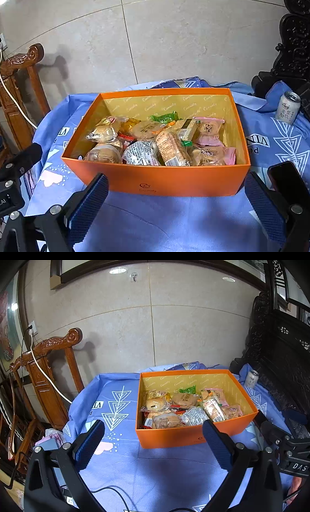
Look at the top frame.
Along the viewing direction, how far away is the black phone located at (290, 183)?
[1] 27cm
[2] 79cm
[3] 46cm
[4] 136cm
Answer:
[1] 27cm
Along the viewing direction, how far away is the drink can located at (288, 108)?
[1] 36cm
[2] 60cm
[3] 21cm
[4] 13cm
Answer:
[1] 36cm
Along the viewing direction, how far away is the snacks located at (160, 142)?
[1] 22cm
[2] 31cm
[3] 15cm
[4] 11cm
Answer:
[2] 31cm
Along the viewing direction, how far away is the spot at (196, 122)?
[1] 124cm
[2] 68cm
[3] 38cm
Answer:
[3] 38cm
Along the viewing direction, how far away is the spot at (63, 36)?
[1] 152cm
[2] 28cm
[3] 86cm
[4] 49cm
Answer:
[4] 49cm
